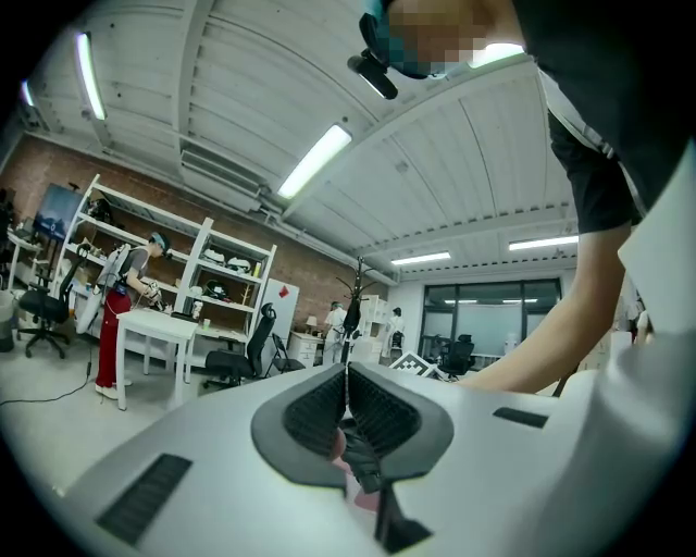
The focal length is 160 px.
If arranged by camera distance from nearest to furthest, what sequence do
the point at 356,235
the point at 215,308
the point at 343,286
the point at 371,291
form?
the point at 215,308, the point at 356,235, the point at 343,286, the point at 371,291

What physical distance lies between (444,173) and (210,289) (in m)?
3.25

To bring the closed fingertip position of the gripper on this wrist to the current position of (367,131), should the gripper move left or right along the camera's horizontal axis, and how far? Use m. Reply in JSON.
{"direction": "right", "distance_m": 0.188}

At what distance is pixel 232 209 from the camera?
236.3 cm

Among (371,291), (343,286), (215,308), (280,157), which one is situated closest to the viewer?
(280,157)

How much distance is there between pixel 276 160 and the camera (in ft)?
5.86

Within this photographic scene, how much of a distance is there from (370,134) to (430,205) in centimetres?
138.6

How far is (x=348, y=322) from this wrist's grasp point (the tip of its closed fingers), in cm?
133.9

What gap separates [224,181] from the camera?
5.916 ft

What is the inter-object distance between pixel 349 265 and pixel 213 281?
9.806 ft

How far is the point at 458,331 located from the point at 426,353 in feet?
3.46

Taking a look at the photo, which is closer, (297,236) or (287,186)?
(287,186)

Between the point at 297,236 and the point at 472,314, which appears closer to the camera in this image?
the point at 297,236

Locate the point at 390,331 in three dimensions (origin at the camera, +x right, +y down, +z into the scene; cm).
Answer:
(106.0, 123.5, 383.2)

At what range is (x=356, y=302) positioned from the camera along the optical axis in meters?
1.45

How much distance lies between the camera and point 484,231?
6.635ft

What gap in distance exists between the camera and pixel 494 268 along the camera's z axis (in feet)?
10.48

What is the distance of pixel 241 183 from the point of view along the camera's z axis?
193.7 centimetres

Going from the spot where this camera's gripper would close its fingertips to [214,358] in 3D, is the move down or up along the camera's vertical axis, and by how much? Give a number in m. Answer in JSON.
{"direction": "down", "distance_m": 0.743}

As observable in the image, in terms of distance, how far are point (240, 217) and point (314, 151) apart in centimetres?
207.1

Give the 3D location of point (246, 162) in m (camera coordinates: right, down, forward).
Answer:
(-1.420, -1.663, 1.799)

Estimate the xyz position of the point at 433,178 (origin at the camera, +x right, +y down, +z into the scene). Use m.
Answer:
(1.055, -1.252, 1.694)

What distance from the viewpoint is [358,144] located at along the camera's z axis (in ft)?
4.24

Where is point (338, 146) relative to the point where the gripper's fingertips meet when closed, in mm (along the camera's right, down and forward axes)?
(-83, -1223, 1083)

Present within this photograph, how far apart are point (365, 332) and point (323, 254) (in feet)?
7.25

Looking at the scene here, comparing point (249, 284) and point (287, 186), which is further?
point (249, 284)

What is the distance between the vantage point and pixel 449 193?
1818 mm
